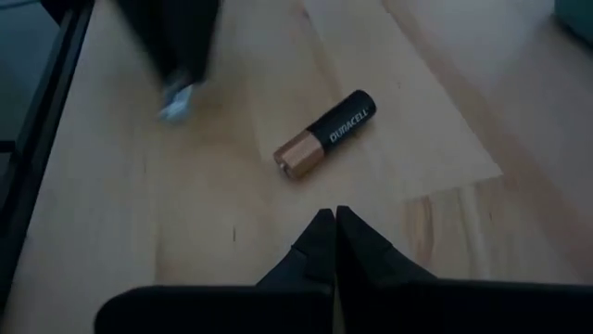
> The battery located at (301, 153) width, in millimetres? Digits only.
13
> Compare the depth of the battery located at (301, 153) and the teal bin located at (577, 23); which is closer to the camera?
battery
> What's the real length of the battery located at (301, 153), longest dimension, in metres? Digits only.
0.048
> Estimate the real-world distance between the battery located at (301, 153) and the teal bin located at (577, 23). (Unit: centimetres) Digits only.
15.0
